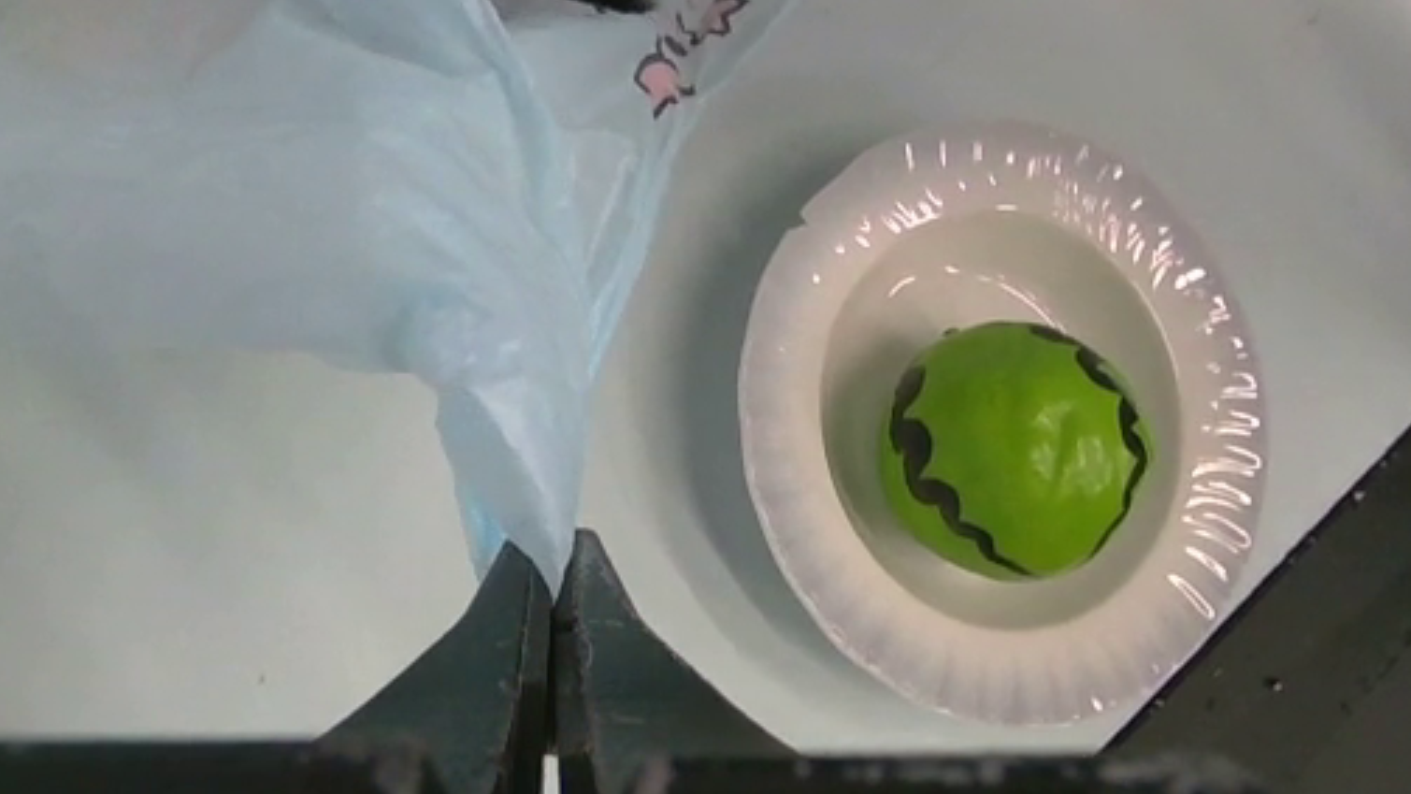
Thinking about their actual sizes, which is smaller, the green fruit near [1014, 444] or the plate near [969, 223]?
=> green fruit
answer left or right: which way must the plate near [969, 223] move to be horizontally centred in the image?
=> left
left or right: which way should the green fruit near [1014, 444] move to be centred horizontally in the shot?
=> left
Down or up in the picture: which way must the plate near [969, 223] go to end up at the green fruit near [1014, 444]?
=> down
